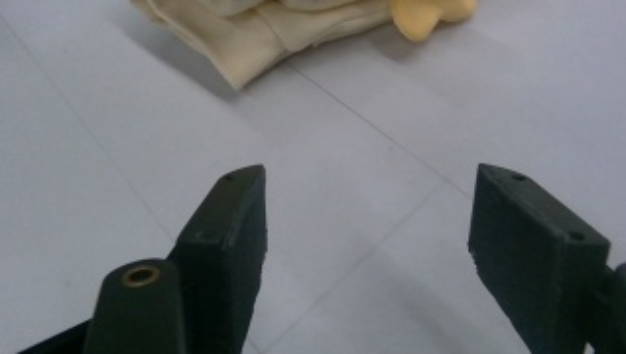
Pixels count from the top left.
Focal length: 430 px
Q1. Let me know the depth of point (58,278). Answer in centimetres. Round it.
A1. Looks like 17 cm.

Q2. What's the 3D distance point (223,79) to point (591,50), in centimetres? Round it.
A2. Estimated: 17 cm.

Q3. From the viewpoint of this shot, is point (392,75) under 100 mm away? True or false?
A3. False

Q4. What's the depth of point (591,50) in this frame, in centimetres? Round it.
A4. I'd estimate 19 cm.

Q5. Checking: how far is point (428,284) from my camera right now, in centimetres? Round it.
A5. 15 cm, roughly.

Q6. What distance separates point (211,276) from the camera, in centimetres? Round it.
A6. I'd estimate 7 cm.

